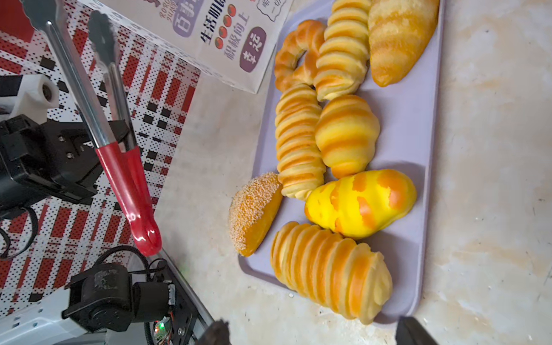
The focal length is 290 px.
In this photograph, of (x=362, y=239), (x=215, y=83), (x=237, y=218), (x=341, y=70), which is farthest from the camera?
(x=215, y=83)

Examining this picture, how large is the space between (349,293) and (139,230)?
0.236 meters

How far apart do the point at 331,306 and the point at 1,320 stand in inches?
19.51

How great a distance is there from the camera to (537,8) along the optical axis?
207mm

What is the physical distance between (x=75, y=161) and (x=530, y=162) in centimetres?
43.1

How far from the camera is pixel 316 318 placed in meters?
0.300

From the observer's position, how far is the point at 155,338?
0.578 meters

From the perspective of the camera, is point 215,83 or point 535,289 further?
point 215,83

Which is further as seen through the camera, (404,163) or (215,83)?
(215,83)

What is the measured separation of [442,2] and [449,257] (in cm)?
22.4

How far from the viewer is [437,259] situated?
0.219 m

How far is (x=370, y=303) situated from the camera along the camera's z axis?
21.6 cm

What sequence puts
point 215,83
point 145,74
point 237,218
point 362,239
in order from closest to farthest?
point 362,239 → point 237,218 → point 215,83 → point 145,74

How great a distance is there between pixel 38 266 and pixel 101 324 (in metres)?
0.375

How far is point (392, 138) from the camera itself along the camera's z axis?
27.8 centimetres

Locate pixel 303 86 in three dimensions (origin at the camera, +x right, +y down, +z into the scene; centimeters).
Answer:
(4.0, -10.6, 37.8)

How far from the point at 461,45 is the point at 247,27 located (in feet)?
1.032

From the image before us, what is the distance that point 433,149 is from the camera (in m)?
0.239

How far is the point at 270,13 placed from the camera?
477 mm

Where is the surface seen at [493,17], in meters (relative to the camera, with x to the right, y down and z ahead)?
(0.192, -0.128, 0.232)

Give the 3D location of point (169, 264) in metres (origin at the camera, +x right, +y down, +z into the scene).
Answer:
(-0.212, 0.178, 0.613)

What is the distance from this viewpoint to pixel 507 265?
18.2cm

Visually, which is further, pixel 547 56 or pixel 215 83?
pixel 215 83
